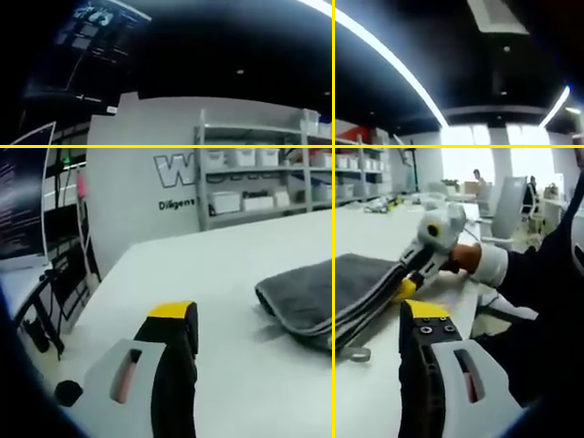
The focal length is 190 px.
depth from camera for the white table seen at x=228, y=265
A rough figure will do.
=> Approximately 51 centimeters
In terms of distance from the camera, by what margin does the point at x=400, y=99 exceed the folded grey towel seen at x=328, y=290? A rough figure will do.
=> Approximately 292 centimeters
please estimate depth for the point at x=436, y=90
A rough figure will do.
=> Approximately 248 centimeters
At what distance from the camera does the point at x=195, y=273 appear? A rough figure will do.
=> Approximately 45 centimeters
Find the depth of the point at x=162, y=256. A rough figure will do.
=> Approximately 59 centimeters
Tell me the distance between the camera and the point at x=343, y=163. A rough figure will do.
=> Approximately 343 centimeters
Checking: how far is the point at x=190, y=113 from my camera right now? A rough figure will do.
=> Approximately 226 centimeters
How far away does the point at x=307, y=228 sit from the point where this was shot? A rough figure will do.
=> Approximately 94 centimeters
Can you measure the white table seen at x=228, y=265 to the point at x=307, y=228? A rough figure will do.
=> Approximately 49 centimeters
